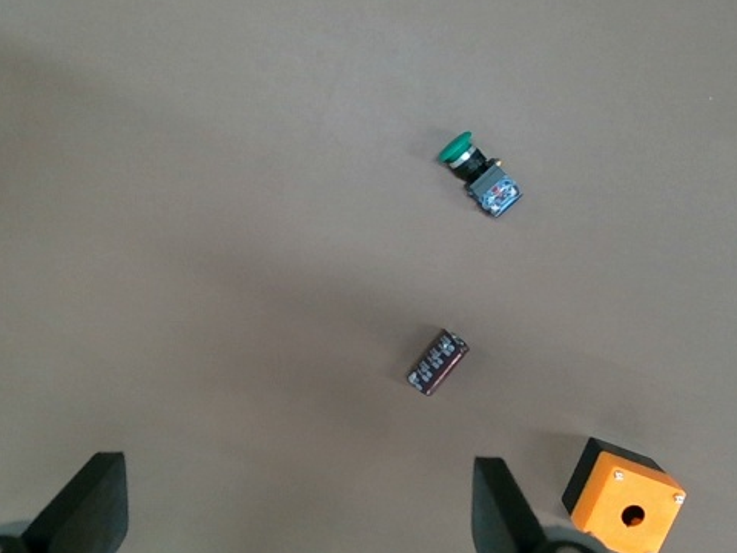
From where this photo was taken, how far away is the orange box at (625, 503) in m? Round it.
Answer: Its depth is about 0.56 meters.
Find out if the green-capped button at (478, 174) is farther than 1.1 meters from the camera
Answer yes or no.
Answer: No.
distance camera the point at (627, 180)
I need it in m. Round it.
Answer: Somewhere near 0.57 meters.
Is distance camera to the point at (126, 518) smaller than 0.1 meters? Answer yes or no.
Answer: No.
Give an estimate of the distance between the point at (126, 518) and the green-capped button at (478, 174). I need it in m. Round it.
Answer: Close to 0.46 meters.
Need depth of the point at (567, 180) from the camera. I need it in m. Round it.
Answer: Roughly 0.57 meters from the viewpoint.
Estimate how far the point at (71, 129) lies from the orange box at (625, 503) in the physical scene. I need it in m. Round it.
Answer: I'd say 0.64 meters.
